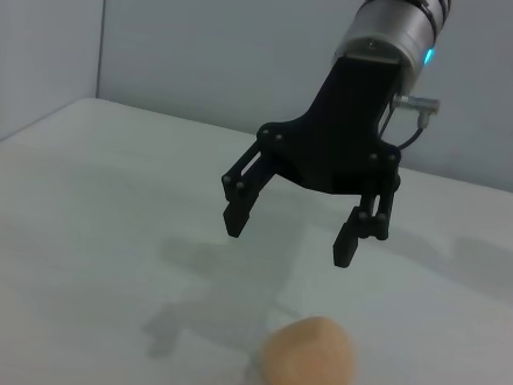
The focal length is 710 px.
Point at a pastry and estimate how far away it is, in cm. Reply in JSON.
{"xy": [309, 359], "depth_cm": 44.4}
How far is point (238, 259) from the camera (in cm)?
61.8
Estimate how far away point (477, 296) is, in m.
0.629
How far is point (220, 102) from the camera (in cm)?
93.7
